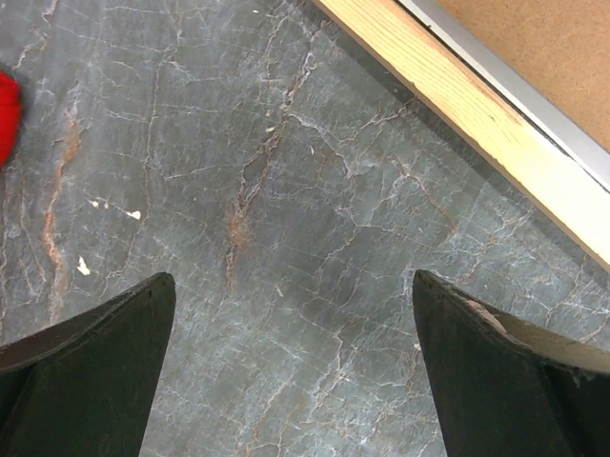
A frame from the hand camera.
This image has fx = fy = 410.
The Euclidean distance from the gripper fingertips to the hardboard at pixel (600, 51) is 0.140 m.
